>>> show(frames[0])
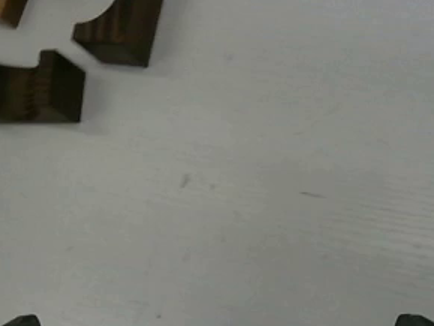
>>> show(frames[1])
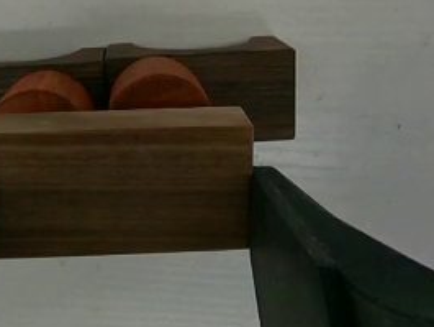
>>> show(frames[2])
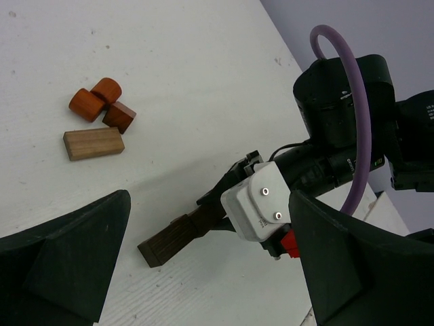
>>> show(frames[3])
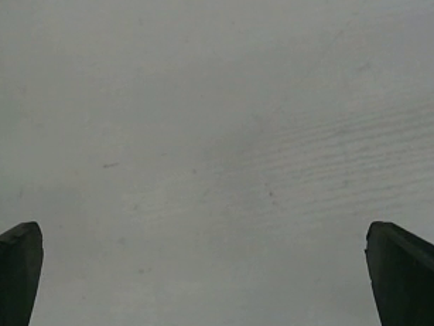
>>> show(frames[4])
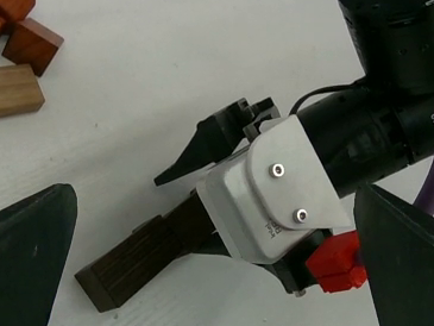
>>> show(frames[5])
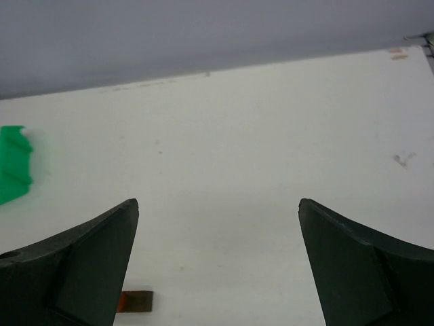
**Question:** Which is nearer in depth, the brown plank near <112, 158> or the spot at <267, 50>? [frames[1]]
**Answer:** The brown plank near <112, 158>

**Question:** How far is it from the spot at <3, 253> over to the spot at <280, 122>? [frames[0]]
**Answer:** 16.0 cm

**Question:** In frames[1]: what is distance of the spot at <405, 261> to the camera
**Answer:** 9.4 cm

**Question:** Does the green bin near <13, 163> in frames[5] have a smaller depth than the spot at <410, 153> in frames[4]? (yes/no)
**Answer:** No

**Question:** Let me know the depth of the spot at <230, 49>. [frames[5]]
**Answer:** 62.8 cm

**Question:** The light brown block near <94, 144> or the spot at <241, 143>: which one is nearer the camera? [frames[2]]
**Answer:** The light brown block near <94, 144>

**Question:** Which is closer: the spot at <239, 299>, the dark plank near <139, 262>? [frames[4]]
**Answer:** The dark plank near <139, 262>

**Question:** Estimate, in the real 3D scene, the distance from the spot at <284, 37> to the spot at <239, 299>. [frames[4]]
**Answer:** 31.3 cm

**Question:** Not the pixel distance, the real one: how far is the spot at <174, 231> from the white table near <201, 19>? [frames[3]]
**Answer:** 11.9 cm

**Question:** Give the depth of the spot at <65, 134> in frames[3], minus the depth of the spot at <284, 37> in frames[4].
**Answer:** -20.7 cm

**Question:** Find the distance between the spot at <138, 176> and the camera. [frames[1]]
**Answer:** 13.9 cm

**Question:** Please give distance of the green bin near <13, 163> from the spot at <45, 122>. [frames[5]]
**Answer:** 16.8 cm

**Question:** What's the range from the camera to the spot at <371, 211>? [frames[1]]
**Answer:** 26.4 cm

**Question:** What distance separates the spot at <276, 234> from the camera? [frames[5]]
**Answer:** 43.5 cm

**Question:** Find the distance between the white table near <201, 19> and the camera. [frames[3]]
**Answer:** 31.3 cm

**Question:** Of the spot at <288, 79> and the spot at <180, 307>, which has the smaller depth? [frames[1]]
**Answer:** The spot at <288, 79>

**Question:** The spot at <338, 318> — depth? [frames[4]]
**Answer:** 41.8 cm

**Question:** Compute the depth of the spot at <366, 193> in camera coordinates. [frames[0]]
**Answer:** 26.0 cm

